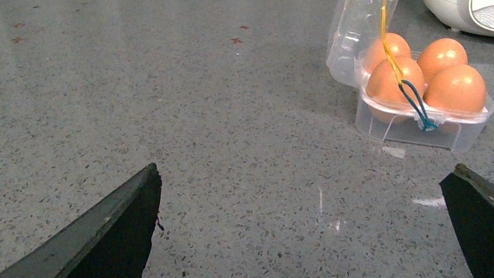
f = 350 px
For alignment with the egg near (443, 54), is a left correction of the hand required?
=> No.
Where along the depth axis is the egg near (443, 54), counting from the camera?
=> 29.1 cm.
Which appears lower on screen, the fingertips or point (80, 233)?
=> Point (80, 233).
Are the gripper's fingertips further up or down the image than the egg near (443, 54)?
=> Down.
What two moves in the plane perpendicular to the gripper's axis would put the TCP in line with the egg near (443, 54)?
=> Right 13.8 cm, then down 4.0 cm.
